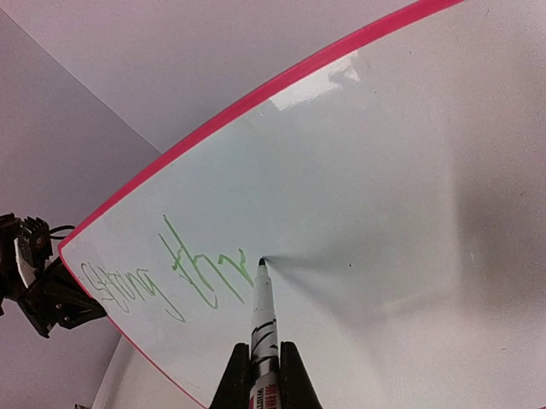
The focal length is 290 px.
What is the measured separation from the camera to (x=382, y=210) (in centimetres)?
11.9

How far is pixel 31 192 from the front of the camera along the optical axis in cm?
55.9

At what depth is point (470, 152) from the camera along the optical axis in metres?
0.093

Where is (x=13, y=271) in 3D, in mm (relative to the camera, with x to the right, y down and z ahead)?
(-335, 87, 282)

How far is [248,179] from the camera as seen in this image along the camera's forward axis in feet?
0.442

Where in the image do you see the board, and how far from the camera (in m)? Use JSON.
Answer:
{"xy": [384, 170], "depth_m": 0.111}

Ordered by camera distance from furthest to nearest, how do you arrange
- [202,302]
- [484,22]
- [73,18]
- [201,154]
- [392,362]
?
[73,18] > [202,302] > [392,362] > [201,154] > [484,22]

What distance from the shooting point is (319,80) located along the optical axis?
0.334 ft

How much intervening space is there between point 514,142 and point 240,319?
186 millimetres

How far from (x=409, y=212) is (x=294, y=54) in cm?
39.8

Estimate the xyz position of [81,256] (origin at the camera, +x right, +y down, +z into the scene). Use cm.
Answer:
(-17.6, 4.8, 23.9)

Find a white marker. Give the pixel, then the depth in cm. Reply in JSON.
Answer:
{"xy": [264, 332], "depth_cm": 9.6}

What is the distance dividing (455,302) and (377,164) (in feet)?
0.283

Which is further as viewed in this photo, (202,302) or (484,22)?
(202,302)

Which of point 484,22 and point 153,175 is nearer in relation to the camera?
point 484,22

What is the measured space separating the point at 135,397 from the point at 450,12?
707mm

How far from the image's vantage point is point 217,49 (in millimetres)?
466

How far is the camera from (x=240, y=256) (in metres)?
0.161

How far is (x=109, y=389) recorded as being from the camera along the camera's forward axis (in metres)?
0.553
